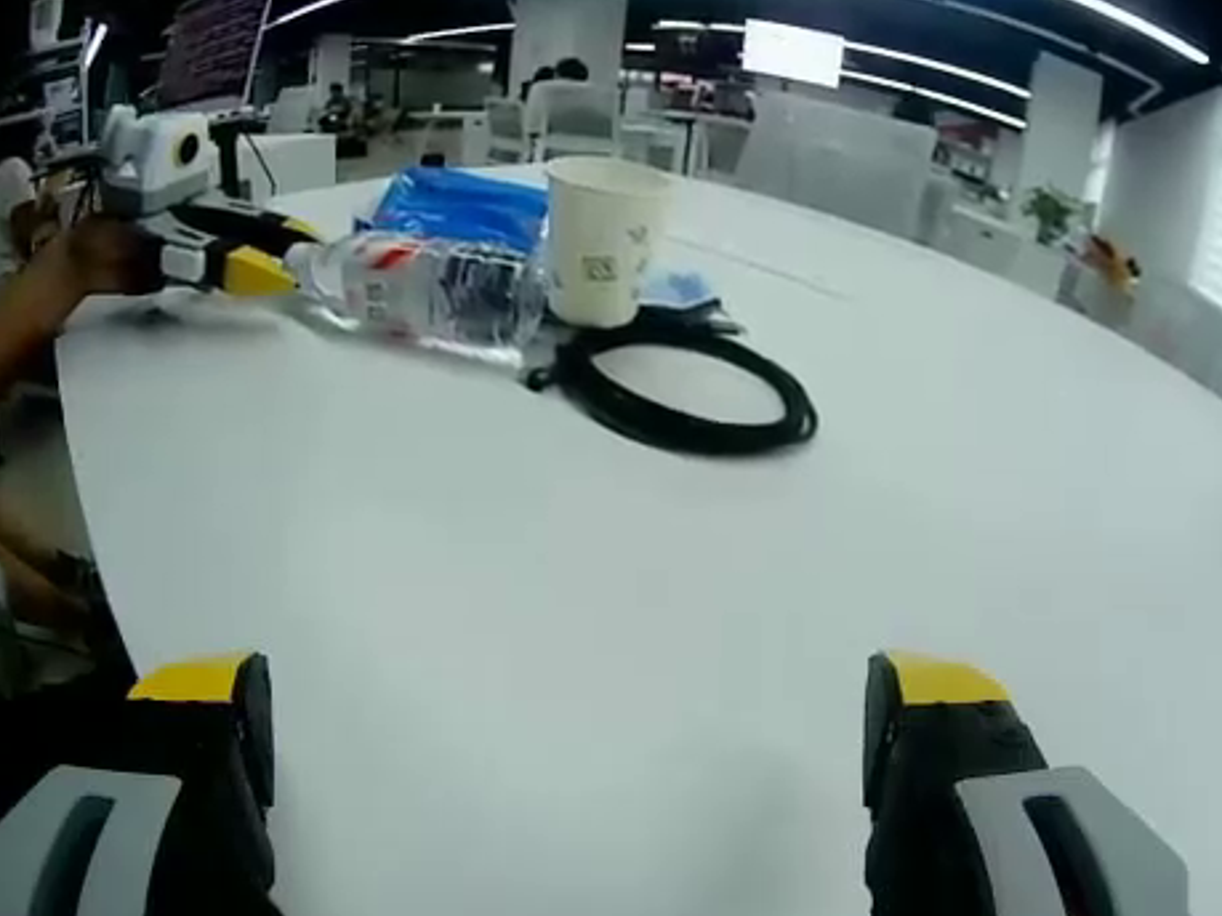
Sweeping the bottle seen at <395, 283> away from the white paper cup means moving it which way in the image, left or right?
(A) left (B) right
A
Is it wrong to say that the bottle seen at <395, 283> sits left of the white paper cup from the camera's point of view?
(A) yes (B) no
B
